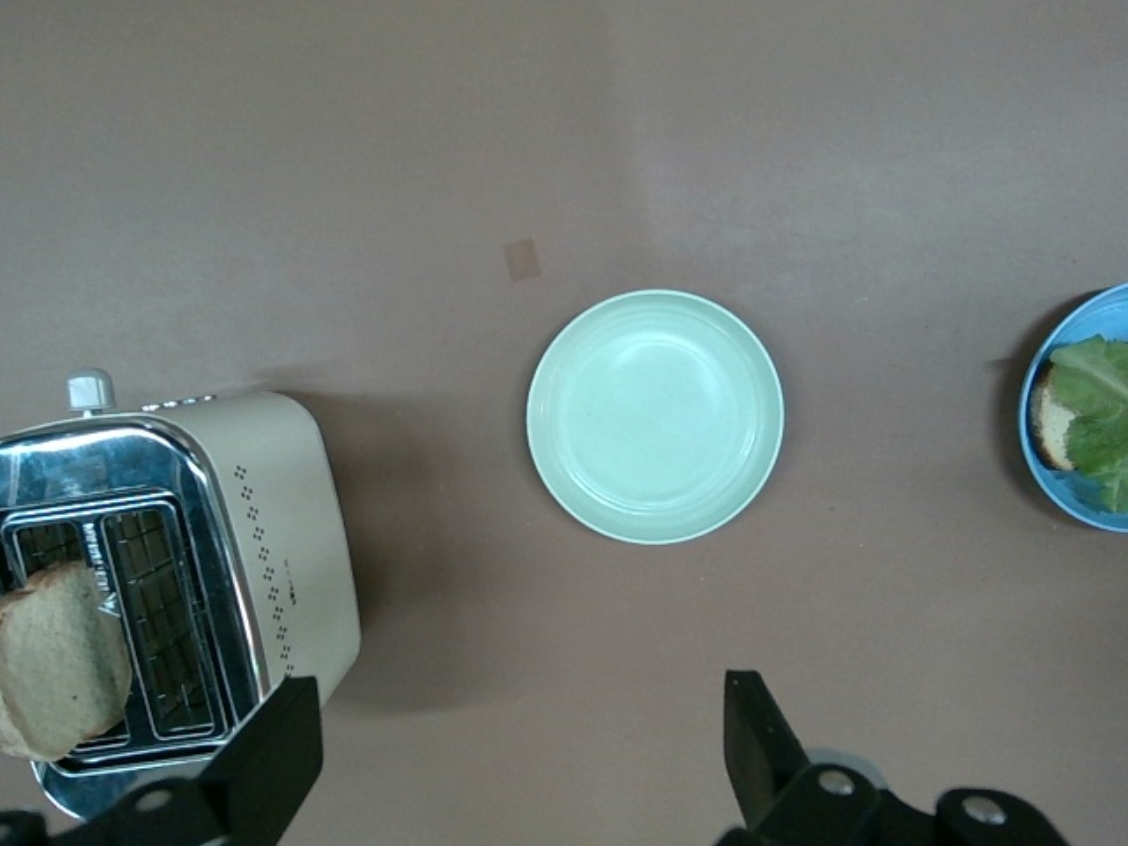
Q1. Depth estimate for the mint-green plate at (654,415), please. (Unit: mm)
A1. Roughly 546 millimeters.

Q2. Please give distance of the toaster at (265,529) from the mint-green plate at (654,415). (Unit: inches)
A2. Roughly 11.6 inches.

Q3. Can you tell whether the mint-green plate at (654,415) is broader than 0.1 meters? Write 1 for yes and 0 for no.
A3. 1

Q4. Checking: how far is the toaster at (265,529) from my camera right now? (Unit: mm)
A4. Roughly 427 millimeters.

